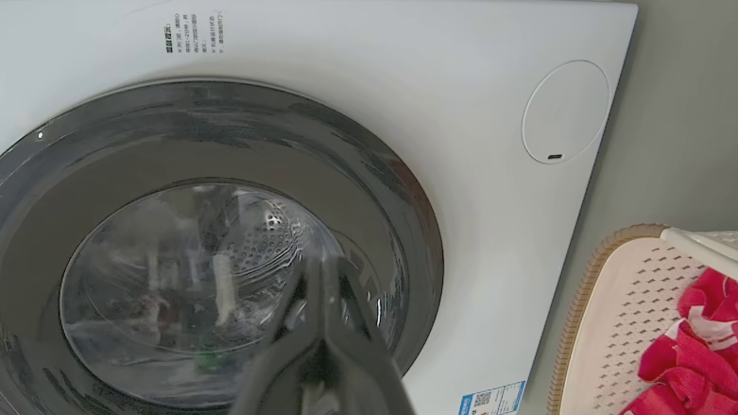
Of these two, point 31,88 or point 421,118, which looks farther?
point 421,118

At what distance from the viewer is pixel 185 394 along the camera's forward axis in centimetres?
51.5

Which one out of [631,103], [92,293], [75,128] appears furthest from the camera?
[631,103]

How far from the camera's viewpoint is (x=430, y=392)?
24.73 inches

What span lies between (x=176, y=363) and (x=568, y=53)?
520 millimetres

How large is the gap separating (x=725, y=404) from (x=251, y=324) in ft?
1.479

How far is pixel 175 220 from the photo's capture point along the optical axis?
1.418ft

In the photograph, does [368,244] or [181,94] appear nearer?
[181,94]

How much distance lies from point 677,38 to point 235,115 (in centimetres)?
41.3

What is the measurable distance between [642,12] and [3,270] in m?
0.639

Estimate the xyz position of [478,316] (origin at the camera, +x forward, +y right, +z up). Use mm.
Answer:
(589, 134, -135)

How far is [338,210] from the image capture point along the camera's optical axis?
0.431m

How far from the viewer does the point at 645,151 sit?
1.669 ft

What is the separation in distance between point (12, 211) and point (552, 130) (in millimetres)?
495

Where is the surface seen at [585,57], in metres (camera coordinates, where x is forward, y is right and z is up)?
(0.476, 0.206, 0.144)

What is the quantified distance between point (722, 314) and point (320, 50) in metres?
0.401

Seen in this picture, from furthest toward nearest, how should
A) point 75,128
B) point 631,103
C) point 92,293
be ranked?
point 631,103 > point 92,293 > point 75,128

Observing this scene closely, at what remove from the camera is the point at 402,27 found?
0.409m

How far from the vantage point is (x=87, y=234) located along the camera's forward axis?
1.217ft

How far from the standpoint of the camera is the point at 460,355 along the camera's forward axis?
613 millimetres

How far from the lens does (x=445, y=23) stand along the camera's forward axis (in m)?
0.419

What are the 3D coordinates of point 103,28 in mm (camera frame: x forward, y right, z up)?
(336, -200, 135)
